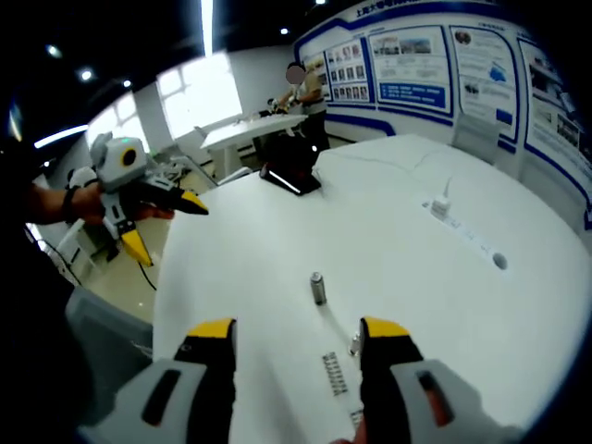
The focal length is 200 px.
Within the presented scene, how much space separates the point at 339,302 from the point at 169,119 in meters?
4.58

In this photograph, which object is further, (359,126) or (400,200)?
(359,126)

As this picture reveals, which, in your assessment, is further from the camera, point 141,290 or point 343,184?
point 141,290

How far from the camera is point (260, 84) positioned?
3.33 metres

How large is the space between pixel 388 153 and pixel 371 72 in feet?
7.67

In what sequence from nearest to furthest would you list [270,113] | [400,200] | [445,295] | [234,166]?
[445,295], [400,200], [234,166], [270,113]

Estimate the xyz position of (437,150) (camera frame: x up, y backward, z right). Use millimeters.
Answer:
(337, -625, 587)

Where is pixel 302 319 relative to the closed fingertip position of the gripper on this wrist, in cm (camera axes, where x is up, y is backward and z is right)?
(-5.5, -10.6, 0.1)

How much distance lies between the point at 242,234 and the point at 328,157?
43.7 centimetres

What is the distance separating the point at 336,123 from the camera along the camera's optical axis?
10.754ft

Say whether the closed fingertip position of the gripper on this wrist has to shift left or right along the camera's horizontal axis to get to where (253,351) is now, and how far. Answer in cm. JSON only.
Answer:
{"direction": "left", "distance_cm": 6.1}

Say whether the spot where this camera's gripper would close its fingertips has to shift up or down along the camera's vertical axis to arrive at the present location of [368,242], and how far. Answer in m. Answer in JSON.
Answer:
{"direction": "up", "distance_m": 0.039}

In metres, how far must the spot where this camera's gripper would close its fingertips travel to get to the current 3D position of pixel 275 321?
0.13

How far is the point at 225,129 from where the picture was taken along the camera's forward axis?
2.44 metres

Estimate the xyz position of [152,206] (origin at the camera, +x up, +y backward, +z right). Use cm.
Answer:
(3.4, -22.8, -22.0)

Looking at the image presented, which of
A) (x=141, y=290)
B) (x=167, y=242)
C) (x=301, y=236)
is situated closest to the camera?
(x=301, y=236)

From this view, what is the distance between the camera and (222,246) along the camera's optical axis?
37.5cm

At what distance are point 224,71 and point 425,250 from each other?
4.59 m

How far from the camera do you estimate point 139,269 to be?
156.2 centimetres

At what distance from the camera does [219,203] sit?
0.53 m

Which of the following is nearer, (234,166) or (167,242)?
(167,242)

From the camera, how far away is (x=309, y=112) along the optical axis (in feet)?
6.74

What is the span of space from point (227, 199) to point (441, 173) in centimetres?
66.5

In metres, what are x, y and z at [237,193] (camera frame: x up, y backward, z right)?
(0.106, -0.556, -0.186)

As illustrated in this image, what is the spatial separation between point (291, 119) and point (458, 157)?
1.63m

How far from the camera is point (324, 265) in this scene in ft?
0.97

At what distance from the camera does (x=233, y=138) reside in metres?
1.66
